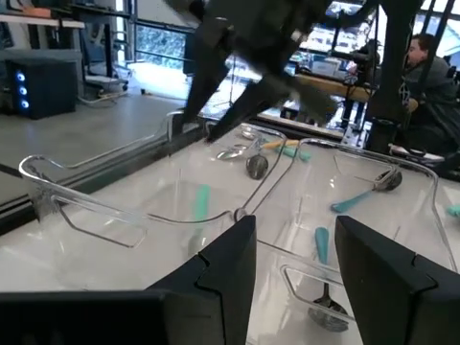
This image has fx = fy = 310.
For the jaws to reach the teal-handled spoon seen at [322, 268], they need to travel 2.2 centimeters to the right, 5.9 centimeters down and 5.7 centimeters forward.
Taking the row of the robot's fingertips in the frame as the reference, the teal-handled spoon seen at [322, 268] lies below it.
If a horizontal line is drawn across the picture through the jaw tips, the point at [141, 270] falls below it.
